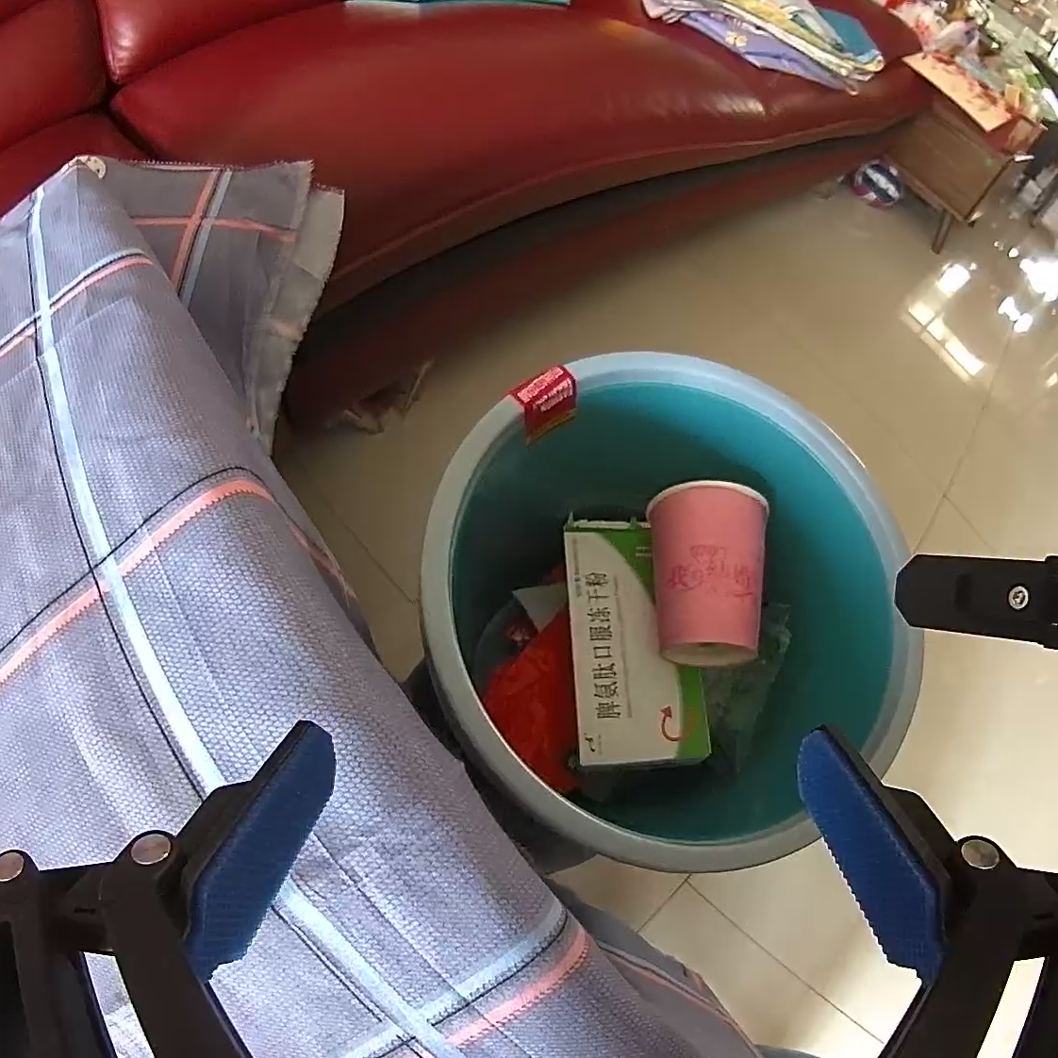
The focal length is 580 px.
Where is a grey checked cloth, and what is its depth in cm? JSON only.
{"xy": [107, 524], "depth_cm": 13.8}
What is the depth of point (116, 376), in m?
0.155
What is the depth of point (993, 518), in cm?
88.1
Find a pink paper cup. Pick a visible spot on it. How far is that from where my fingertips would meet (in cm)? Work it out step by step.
Where the fingertips would meet: pixel (559, 722), depth ≈ 13.1 cm
Pink paper cup: pixel (706, 571), depth ≈ 28.8 cm
Ahead = object depth - fingertip depth = 28.8 - 13.1 = 15.7 cm
Right of the fingertips ≈ 7.4 cm
Down from the fingertips ≈ -3.4 cm
Straight-line distance = √(ahead² + right² + down²) = √(15.7² + 7.4² + (-3.4)²) = 17.7 cm
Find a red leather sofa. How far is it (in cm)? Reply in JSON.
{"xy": [438, 128], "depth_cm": 37.1}
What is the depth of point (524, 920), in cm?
12.6
